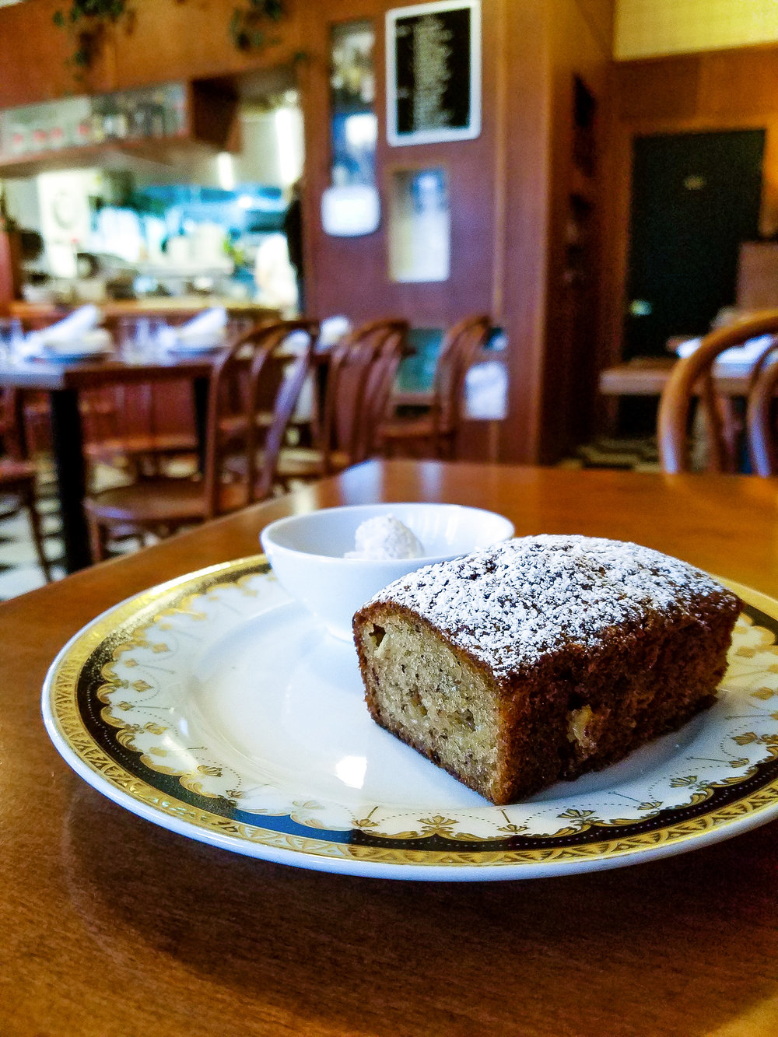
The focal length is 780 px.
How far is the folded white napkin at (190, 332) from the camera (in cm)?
268.8
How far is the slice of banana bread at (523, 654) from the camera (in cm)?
44.5
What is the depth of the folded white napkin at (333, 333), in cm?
362.1
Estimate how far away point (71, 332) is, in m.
2.502
